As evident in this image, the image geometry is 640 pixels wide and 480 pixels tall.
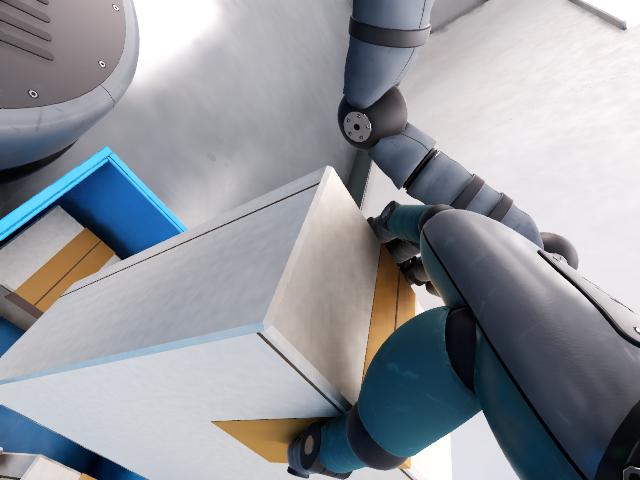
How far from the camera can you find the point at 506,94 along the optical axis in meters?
1.283

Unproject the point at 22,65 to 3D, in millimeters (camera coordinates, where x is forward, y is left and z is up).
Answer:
(329, 277, 162)

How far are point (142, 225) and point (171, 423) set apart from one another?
330mm

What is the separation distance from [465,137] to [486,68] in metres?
0.580

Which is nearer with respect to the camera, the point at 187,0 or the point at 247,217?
the point at 247,217

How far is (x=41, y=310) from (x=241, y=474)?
1.041 ft

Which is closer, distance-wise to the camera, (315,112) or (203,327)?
(203,327)

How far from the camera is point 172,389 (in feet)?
0.508

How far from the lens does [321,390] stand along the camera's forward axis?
12.3 cm

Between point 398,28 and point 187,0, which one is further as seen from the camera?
point 187,0

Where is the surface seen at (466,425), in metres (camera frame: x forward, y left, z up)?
(0.555, -0.230, -0.291)

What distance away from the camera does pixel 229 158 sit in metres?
0.880

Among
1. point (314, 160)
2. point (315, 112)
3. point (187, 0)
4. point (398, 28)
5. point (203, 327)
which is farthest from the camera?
point (315, 112)

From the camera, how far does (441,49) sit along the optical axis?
2159 mm

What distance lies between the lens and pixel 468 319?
92 millimetres

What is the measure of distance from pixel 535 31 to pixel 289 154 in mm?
1310

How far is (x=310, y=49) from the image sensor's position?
1.529 m

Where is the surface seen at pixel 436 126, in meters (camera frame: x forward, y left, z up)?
(1.404, -0.462, 0.450)

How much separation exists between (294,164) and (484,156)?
0.584m

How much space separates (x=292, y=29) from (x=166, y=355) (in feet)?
5.164

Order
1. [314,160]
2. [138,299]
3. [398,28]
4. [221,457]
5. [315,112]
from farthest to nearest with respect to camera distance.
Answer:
1. [315,112]
2. [314,160]
3. [398,28]
4. [221,457]
5. [138,299]

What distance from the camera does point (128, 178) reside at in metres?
0.410

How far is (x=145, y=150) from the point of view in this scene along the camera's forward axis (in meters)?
0.680
